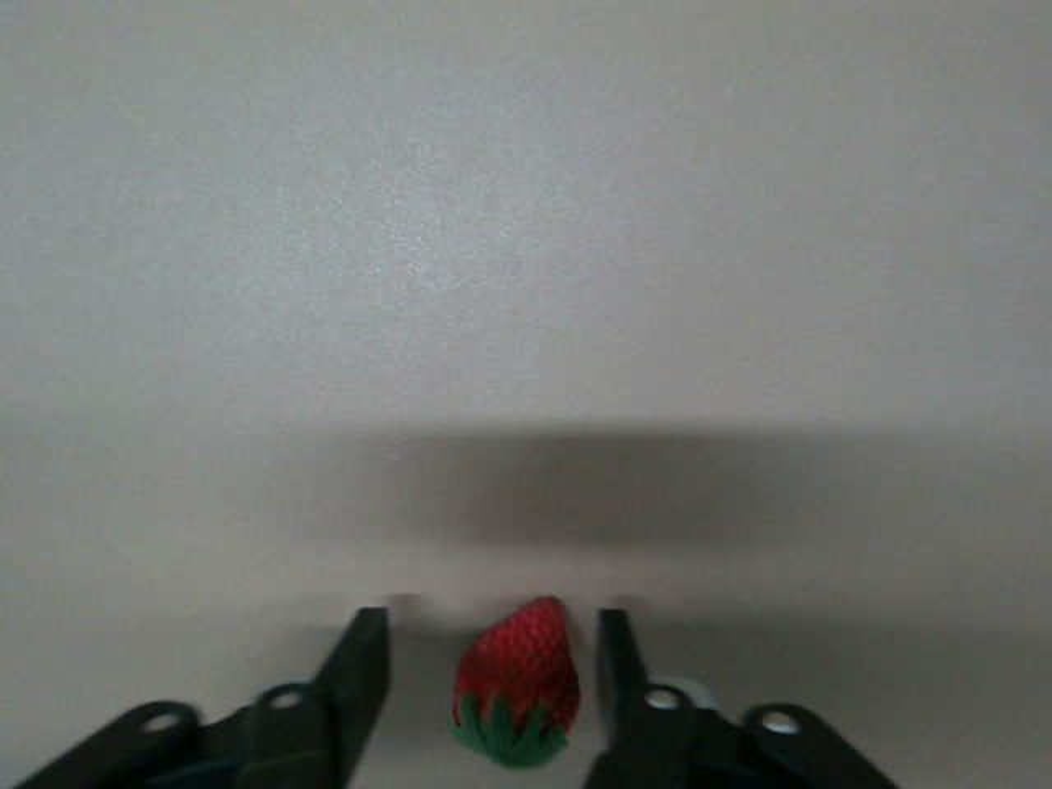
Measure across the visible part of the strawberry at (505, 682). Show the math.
Actual size ≈ 3.0 cm
Edge pixels: (454, 682), (579, 682)
Apparent size = 579 − 454 = 125 px
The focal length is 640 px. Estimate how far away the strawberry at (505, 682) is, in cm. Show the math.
Distance from the camera = focal length × actual size ÷ apparent size = 640 × 3.0 ÷ 125 = 15.4 cm
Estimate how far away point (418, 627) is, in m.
0.169
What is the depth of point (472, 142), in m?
0.160
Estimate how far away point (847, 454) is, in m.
0.166
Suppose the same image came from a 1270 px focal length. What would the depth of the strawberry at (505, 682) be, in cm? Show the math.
Distance from the camera = focal length × actual size ÷ apparent size = 1270 × 3.0 ÷ 125 = 30.5 cm
